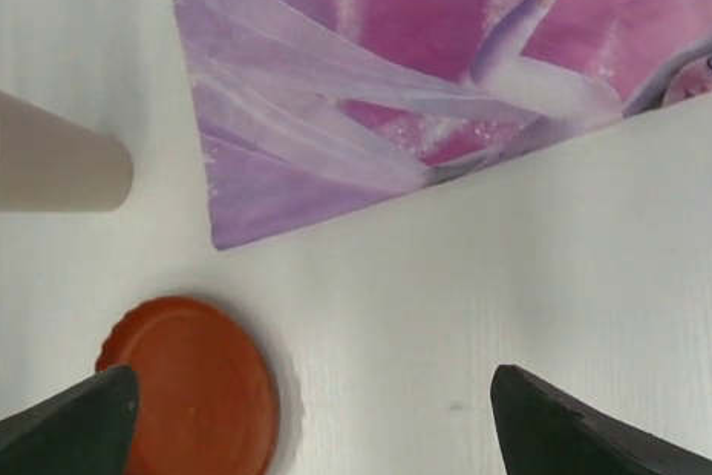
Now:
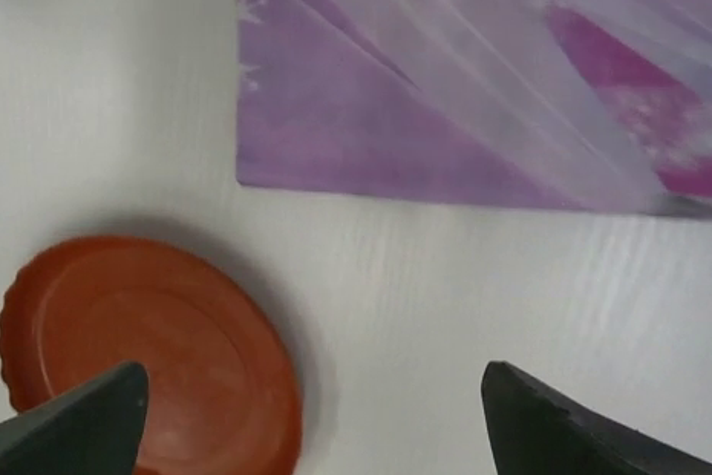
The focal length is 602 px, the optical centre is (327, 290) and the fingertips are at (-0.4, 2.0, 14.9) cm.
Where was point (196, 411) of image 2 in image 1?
[219, 429]
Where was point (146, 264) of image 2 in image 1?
[177, 321]
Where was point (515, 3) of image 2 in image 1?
[322, 106]
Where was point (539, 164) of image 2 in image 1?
[362, 179]
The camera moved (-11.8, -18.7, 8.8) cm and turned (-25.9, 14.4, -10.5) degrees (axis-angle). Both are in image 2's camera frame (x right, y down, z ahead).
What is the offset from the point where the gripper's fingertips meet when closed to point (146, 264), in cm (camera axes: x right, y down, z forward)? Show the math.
In image 1: (177, 321)
Lens distortion: small
Corrected for the turn = (177, 321) rotated by (25.9, -14.4, 10.5) degrees = (-1, -30)
Disparity in y = -30 - 264 = -294 px
Pixels from centre = -30 - 290 = -320 px
Depth = (focal length * move down - pixels from centre * move ahead) / disparity = (602 * (-18.7) - (-320) * 8.8) / (-294) = (-11257.4 - (-2816)) / (-294) = -8441.4 / (-294) = 28.7 cm
Right of the camera = (x - centre x) * depth / focal length = (146 - 327) * 28.7 / 602 = -8.6 cm
Down from the camera = (y - centre y) * depth / focal length = (264 - 290) * 28.7 / 602 = -1.2 cm
Offset = (right, down, depth) - fingertips = (-8.6, -1.2, 28.7) - (-0.4, 2.0, 14.9) = (-8.2, -3.2, 13.8) cm
If I closed now, would that point be between the fingertips? no
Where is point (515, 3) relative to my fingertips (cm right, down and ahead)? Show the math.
In image 1: (322, 106)
Lens distortion: small
Corrected for the turn = (322, 106) rotated by (25.9, -14.4, 10.5) degrees = (217, -296)
Disparity in y = -296 - 3 = -299 px
Pixels from centre = -296 - 290 = -586 px
Depth = (focal length * move down - pixels from centre * move ahead) / disparity = (602 * (-18.7) - (-586) * 8.8) / (-299) = (-11257.4 - (-5156.8)) / (-299) = -6100.6 / (-299) = 20.4 cm
Right of the camera ≈ 6.5 cm
Down from the camera ≈ -9.9 cm
Offset = (right, down, depth) - fingertips = (6.5, -9.9, 20.4) - (-0.4, 2.0, 14.9) = (6.9, -11.9, 5.5) cm
If I closed now, would that point be between the fingertips? no
